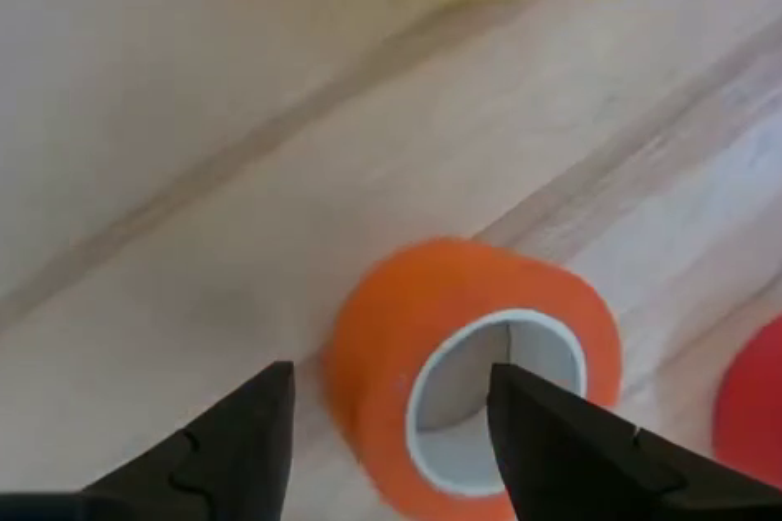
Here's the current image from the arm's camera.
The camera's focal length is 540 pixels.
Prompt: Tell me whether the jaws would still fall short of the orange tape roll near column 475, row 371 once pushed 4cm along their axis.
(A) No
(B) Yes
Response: A

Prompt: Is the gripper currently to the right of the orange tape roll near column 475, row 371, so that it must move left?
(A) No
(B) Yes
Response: A

